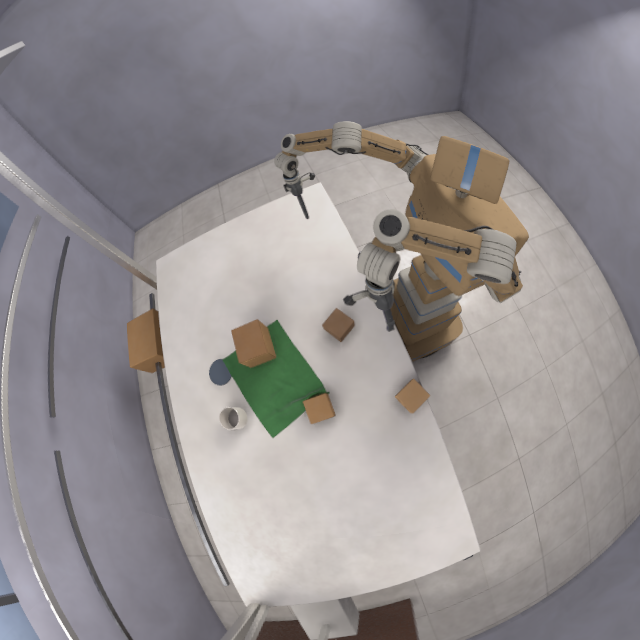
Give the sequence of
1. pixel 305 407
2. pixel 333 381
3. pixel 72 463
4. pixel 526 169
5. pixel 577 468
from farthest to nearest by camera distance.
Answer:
pixel 526 169 > pixel 577 468 > pixel 72 463 > pixel 333 381 > pixel 305 407

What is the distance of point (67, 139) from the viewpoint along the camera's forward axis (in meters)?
1.408

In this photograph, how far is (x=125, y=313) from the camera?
2.294 meters

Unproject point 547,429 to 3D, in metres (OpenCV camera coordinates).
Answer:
(1.670, 0.804, 1.451)

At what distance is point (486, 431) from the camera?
5.131 feet

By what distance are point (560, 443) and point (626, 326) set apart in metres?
1.399

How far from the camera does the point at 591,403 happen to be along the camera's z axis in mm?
1401

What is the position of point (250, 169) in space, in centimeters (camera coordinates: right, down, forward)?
(-78.1, -169.1, 275.0)

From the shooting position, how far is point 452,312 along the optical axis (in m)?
1.394

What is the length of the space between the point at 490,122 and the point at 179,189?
370.4cm

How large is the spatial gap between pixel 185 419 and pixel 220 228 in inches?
38.95

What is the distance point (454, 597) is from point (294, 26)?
15.479ft

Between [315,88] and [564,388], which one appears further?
[315,88]

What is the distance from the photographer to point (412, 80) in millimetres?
2153

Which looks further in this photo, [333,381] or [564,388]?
[564,388]

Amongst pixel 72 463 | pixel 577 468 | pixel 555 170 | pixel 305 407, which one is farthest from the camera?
pixel 555 170

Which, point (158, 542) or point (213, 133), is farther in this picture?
point (213, 133)

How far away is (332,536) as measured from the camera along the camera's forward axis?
0.836 meters

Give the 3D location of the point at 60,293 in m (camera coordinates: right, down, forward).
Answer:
(-2.024, -0.207, 1.496)

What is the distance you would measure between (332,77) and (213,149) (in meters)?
1.411

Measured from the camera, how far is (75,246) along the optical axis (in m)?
1.755

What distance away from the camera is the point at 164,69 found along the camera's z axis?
4.516 ft

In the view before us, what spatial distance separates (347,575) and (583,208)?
10.703ft
